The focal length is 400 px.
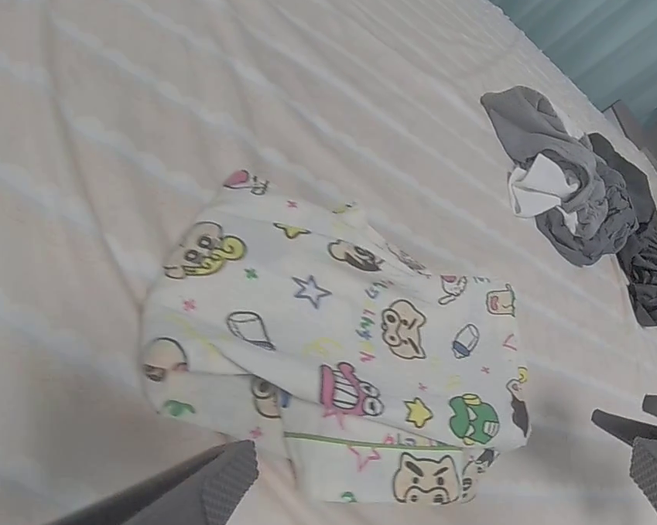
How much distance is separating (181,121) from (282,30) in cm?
20.9

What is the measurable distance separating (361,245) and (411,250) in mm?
107

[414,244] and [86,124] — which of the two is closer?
[86,124]

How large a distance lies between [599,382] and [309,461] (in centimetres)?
46.7

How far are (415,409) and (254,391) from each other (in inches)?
4.14

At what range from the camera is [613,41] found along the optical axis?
49.31 inches

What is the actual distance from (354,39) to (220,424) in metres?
0.513

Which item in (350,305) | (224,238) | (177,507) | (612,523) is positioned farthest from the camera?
(612,523)

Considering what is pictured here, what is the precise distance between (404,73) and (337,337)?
44.8 cm

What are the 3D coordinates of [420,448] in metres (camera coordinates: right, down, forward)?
(0.059, 0.131, 0.261)

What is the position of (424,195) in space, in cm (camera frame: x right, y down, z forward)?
(11.0, -8.0, 45.8)

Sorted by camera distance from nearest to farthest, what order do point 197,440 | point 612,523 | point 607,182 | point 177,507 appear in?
1. point 177,507
2. point 197,440
3. point 612,523
4. point 607,182

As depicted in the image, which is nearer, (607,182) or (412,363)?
(412,363)

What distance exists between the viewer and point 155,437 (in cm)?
22.8

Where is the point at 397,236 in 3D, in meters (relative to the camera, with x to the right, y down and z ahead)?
(0.069, -0.026, 0.405)

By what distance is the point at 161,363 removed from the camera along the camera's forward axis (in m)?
0.220

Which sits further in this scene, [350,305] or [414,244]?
[414,244]

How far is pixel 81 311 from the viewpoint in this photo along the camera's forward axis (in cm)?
24.1

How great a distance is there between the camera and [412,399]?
26.2 cm

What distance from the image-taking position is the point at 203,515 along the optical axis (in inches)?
3.35

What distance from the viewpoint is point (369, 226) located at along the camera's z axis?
14.43 inches

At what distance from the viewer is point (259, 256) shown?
0.895 ft

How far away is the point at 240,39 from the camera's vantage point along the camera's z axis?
1.357 ft
